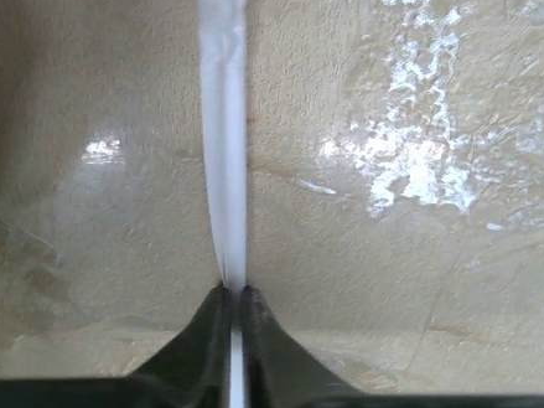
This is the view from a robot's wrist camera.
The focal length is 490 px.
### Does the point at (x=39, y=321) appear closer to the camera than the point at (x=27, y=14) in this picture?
no

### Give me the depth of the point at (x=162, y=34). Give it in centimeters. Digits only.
11.8

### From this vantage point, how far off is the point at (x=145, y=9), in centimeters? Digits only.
11.6

